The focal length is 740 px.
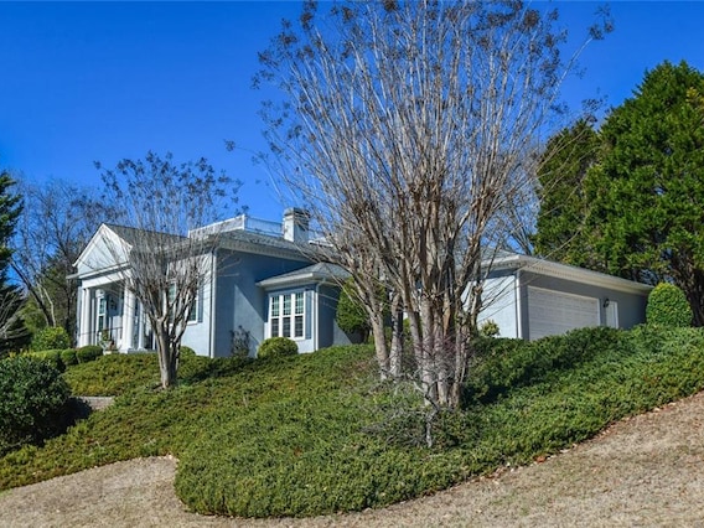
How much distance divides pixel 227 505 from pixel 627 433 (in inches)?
189

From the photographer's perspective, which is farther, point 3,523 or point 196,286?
point 196,286

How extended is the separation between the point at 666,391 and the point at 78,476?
875cm

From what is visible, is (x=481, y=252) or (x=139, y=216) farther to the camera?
(x=139, y=216)

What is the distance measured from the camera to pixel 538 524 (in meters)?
6.42

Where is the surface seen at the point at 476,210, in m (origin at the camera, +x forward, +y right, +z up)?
(9.27, 1.56, 0.67)

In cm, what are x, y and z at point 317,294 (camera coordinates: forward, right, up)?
(2228, -102, -91)

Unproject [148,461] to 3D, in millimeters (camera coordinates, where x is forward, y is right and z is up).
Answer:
(11599, -3190, -3093)

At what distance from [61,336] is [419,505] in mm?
21340

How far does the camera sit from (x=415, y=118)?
9.01 metres

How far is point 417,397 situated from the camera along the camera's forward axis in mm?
9881

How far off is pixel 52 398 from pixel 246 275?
364 inches

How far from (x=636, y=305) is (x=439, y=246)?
55.4 ft

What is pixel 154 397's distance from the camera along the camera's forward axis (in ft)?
49.4

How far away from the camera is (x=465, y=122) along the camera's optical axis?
9170 mm

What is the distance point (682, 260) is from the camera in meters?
21.2

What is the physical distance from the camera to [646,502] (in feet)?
21.5

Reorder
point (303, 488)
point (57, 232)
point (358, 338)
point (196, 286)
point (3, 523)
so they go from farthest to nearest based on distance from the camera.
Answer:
point (57, 232) > point (358, 338) > point (196, 286) > point (3, 523) > point (303, 488)

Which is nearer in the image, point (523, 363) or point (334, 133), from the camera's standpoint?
point (334, 133)

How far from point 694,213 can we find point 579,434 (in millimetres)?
13292

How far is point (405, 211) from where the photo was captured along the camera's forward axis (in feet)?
29.9

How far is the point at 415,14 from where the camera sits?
9.54 m

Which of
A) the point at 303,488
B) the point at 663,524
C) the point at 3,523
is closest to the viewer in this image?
the point at 663,524
